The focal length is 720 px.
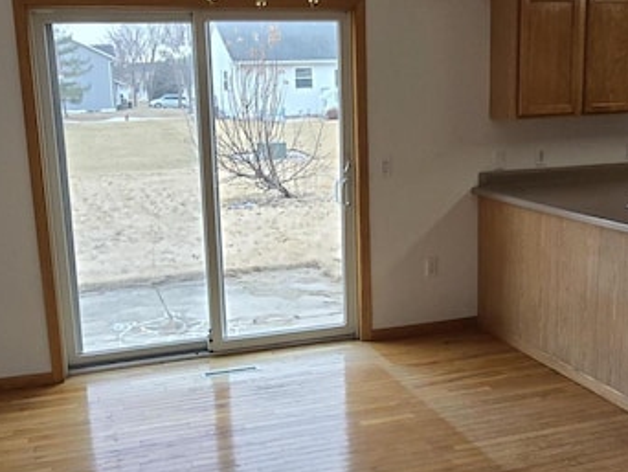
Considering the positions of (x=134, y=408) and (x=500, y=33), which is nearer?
(x=134, y=408)

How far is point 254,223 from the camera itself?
14.5 ft

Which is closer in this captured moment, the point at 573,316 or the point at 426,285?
the point at 573,316

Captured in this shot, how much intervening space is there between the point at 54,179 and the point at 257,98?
123 centimetres

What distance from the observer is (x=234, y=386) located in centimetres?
394

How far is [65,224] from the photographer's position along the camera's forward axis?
4.07m

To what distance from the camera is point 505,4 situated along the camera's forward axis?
4285mm

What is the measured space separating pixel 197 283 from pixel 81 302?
0.67 m

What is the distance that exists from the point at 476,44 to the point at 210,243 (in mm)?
2045

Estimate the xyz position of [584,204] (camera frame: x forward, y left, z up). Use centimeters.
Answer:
(394, -148, 17)

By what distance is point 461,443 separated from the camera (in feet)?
10.6

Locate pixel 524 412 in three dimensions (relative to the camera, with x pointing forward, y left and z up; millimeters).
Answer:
(3534, -1027, -861)

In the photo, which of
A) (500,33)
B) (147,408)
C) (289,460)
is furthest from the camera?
(500,33)

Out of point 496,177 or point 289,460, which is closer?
point 289,460

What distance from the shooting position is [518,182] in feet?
15.3

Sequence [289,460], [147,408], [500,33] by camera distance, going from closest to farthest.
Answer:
[289,460], [147,408], [500,33]

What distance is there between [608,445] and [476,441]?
57 centimetres

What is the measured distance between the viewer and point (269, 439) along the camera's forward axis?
3.32 metres

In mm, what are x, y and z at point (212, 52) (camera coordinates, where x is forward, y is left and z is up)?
(4104, 579, 1044)

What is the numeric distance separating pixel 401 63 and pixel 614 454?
246 centimetres

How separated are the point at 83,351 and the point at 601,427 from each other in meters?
2.84

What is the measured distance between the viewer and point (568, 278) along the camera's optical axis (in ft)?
12.7

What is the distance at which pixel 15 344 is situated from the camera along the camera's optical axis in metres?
3.99
